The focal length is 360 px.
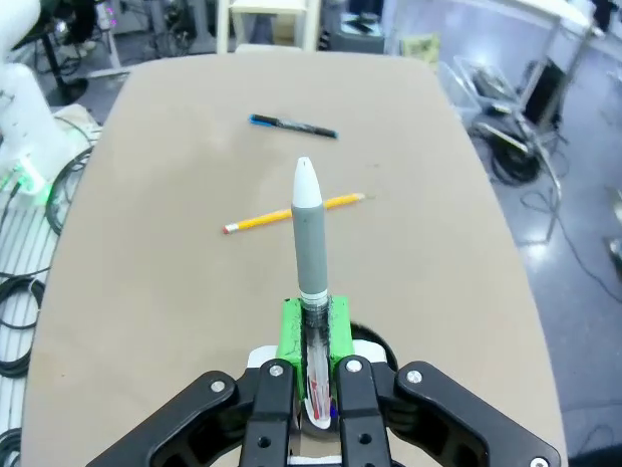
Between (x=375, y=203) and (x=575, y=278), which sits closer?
(x=375, y=203)

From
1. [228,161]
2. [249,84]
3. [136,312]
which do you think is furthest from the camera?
[249,84]

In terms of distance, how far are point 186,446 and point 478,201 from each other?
1.570ft

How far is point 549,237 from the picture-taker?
154.8 centimetres

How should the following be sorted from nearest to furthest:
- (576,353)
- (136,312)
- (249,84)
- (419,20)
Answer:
(136,312) → (249,84) → (576,353) → (419,20)

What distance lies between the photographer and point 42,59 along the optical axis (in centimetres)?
208.6

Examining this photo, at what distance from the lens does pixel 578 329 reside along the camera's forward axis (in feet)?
4.235

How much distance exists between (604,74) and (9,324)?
5.200 metres

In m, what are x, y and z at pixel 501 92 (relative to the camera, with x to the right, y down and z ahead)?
(1.223, -0.911, 2.007)

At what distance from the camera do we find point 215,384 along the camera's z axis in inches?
3.59

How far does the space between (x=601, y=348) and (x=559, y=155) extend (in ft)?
4.285

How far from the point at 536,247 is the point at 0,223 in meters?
1.970

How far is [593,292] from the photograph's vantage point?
4.590 feet

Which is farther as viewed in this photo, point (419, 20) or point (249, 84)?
point (419, 20)

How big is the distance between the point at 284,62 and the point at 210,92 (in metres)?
0.159

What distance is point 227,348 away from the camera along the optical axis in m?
0.337

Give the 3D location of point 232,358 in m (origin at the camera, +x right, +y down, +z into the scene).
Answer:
(-0.076, 0.120, 0.332)

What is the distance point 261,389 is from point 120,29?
3.033 m

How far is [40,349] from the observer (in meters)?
0.310

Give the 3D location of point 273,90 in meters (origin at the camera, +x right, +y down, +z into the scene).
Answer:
(-0.063, -0.237, 0.574)

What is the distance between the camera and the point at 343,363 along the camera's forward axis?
0.102 m

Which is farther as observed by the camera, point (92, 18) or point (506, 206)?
point (92, 18)

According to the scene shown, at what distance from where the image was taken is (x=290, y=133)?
0.515 meters
